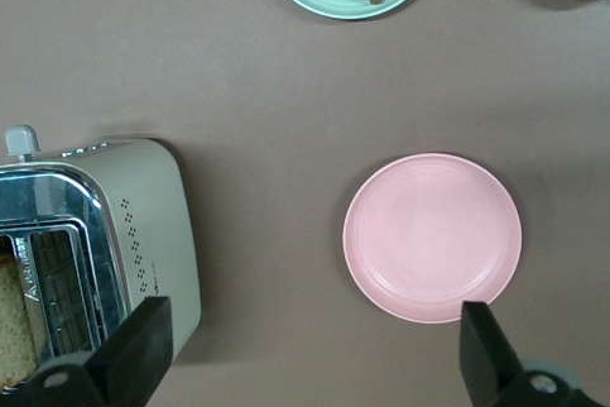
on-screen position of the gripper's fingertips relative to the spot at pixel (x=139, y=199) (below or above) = Below
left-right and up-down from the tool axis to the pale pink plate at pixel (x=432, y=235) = Right: 4.2 inches and down: 3.2 inches
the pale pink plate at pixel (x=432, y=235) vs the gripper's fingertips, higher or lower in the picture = Higher
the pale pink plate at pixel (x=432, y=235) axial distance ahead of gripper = 15.6 inches
